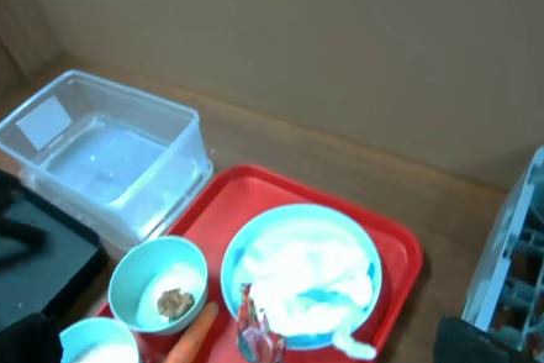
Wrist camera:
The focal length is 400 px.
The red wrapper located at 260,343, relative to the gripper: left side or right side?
right

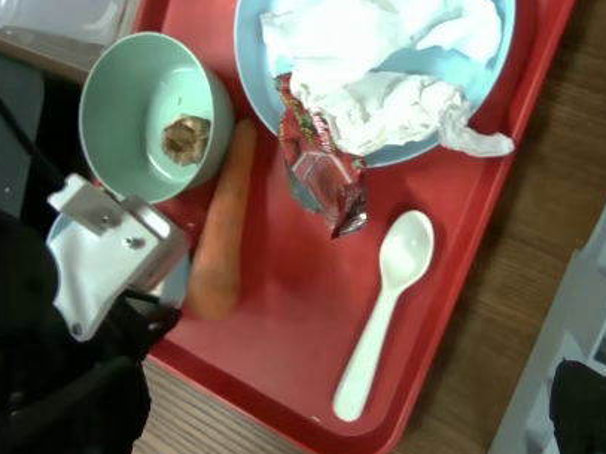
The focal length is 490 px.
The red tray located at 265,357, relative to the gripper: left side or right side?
left

